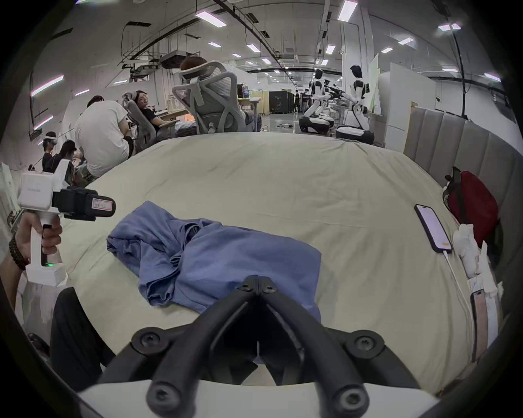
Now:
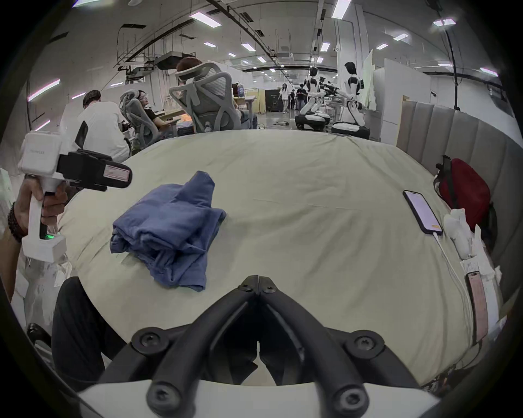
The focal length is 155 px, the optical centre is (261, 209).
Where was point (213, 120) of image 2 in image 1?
[217, 121]
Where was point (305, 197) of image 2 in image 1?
[317, 211]
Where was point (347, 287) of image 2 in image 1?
[361, 314]
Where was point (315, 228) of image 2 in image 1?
[328, 248]
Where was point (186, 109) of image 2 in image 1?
[189, 109]
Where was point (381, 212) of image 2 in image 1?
[394, 229]
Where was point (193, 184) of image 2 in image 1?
moved
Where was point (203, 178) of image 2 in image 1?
moved
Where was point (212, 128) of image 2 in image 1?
[216, 130]
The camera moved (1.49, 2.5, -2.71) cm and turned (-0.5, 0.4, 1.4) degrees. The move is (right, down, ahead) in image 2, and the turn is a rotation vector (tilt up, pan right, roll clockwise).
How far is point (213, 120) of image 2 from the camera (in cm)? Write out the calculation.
Same point in image 1: (217, 121)
Lens distortion: too large to triangulate
Depth by eye ≈ 107.9 cm
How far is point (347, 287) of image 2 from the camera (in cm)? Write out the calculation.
Same point in image 1: (361, 314)
Lens distortion: too large to triangulate
Depth by eye ≈ 16.7 cm
